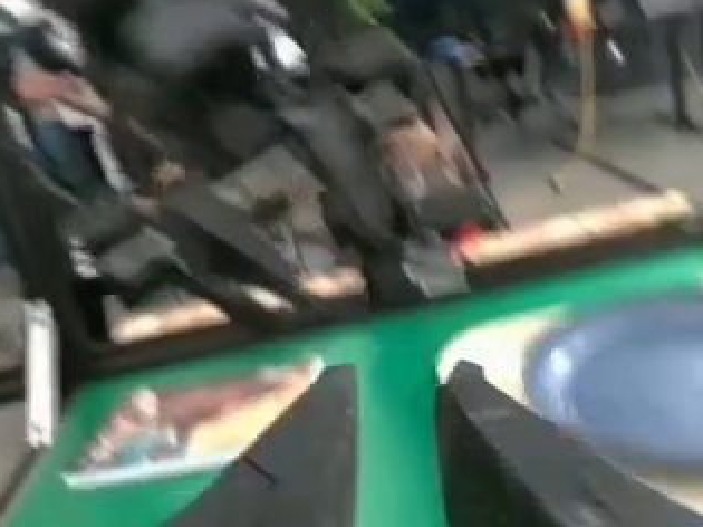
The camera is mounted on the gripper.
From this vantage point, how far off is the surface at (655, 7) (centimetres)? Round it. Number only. 410
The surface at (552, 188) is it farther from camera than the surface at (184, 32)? yes
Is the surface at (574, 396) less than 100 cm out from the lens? yes
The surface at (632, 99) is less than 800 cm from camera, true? yes
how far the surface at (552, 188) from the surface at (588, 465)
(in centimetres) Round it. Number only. 370
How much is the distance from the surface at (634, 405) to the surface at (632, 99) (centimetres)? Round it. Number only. 461
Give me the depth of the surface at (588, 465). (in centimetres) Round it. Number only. 7
